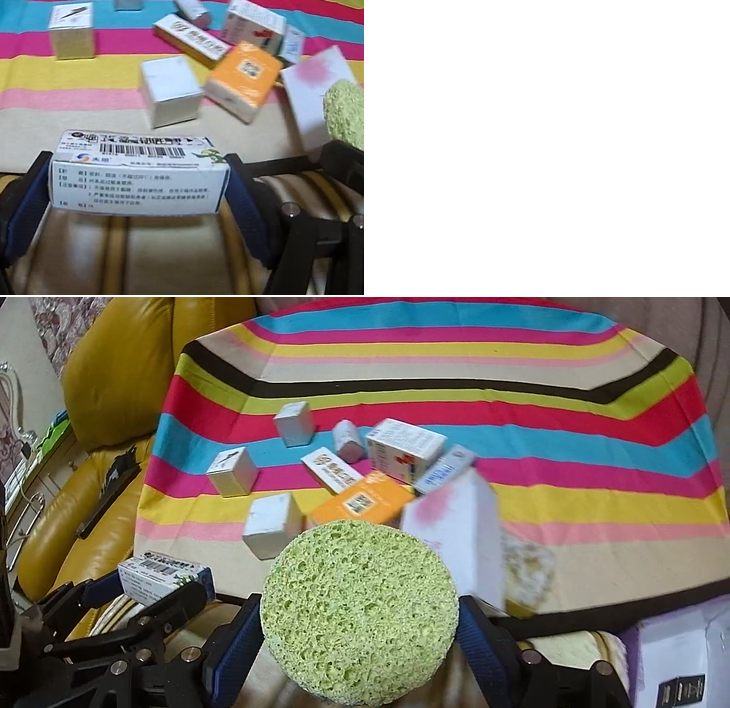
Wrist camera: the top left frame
Seen from the camera, which is farther off, the orange box seen at 244,75 or the white medicine box seen at 136,182?
Answer:
orange box
Give me the range from the camera to pixel 124,85. In metres, please. A rough figure will do. Digits only.
Answer:
0.23
Work out how much farther pixel 258,151 lies from the camera than pixel 81,201 does. In metres, please. A rough figure will do. Digits only.
Answer:
0.12
How much distance separates the camera from pixel 175,98? In metres, please. A rough figure will do. Digits only.
Answer:
0.19
What is the direct line distance between the striped cushion seen at 136,280 and the orange box seen at 244,75? In metres, please. A rough figure will do. Digits only.
Answer:
0.18
What distance separates the white medicine box seen at 136,182 from pixel 45,20? In metres, please. A rough figure will do. Digits only.
Answer:
0.25
What's the z-distance of the striped cushion seen at 136,280 from the camera? In metres, please. A rough figure will do. Digits only.
Answer:
0.12
In terms of distance to the camera, which is greater: pixel 39,114 or pixel 45,20?
Answer:
pixel 45,20
